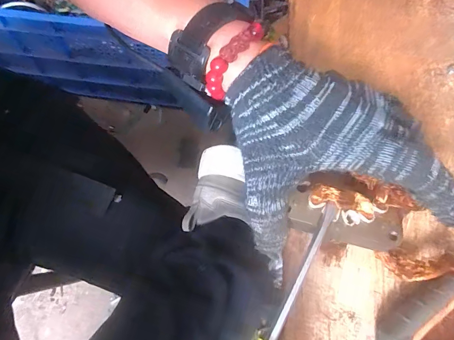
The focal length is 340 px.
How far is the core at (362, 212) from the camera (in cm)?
22.7
